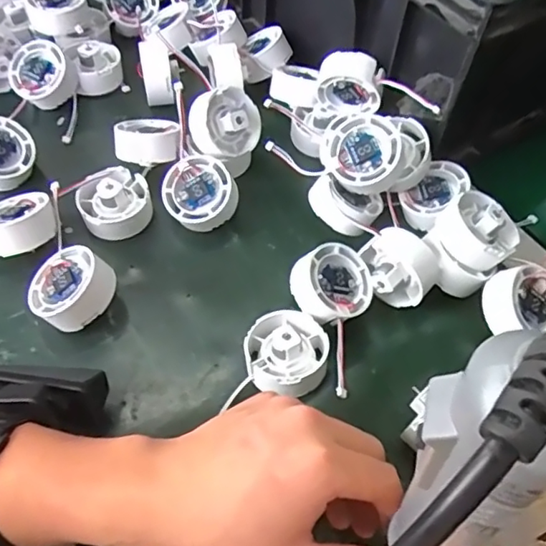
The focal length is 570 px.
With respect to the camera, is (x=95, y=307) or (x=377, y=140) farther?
(x=377, y=140)

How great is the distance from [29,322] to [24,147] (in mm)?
151

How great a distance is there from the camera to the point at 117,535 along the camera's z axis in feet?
0.827

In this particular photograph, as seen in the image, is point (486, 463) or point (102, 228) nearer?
point (486, 463)

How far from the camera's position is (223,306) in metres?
0.411

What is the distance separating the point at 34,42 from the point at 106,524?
16.96 inches

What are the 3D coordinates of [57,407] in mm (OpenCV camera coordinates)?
(-119, 74, 312)

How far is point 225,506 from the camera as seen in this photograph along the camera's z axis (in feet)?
0.803

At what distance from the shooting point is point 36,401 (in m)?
0.310

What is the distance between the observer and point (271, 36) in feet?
1.743

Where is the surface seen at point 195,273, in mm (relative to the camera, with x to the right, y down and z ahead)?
(-59, 0, 430)

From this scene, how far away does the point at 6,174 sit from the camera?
1.474 feet

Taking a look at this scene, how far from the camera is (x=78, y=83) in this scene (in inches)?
20.60

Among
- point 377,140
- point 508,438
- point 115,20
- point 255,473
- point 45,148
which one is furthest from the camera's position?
point 115,20

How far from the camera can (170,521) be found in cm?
24.8

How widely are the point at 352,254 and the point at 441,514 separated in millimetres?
320

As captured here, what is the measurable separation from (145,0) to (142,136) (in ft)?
0.693

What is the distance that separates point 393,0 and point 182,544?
40.9 centimetres

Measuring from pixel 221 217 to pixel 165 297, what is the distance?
75mm

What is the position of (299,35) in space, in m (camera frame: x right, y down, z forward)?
(0.026, -0.236, 0.563)

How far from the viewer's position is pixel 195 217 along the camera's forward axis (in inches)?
17.04

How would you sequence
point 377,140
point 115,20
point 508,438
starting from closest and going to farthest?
point 508,438 → point 377,140 → point 115,20

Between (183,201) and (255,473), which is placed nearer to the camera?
(255,473)
